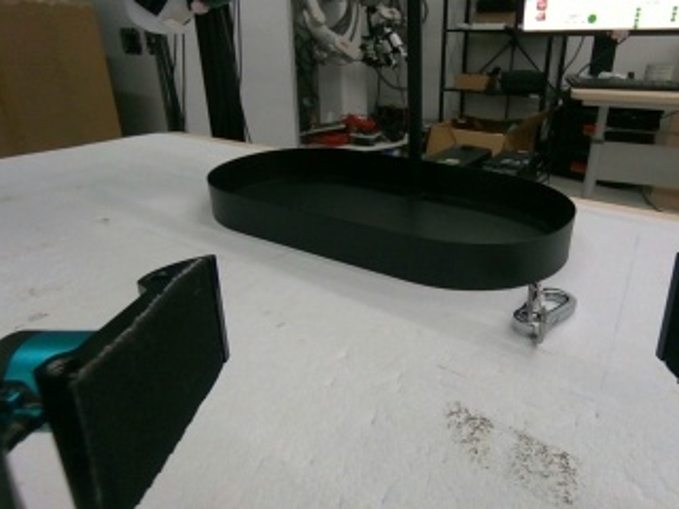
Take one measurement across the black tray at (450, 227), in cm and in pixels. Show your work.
Physical size ≈ 25.1 cm
Edges: (210, 189), (567, 245)
Size in pixels = √((567 - 210)² + (245 - 189)²) = 361 px
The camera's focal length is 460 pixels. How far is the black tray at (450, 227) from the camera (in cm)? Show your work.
Depth = focal length · physical size / size in pixels = 460 · 25.1 / 361 = 32.0 cm
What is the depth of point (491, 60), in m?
3.191
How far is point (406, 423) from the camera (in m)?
0.172
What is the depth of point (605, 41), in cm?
160.2
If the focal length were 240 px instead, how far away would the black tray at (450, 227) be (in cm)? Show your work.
Depth = focal length · physical size / size in pixels = 240 · 25.1 / 361 = 16.7 cm
